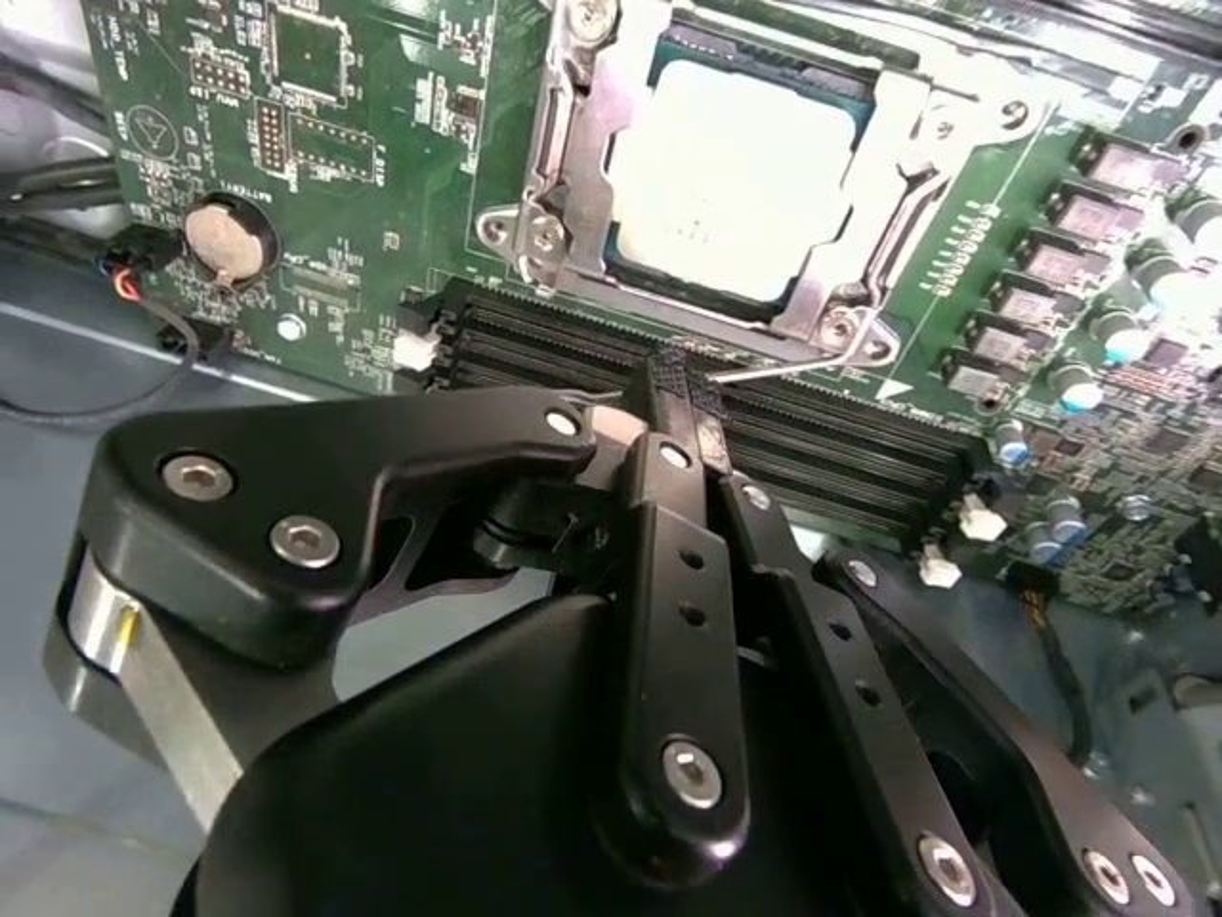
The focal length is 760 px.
Could you tell me the width of the cpu seen at 732,176 in m? Digits only. -> 0.048
how far is the coin battery seen at 228,241 from the green motherboard seen at 325,113 in real life
Answer in m. Digits only. -> 0.043
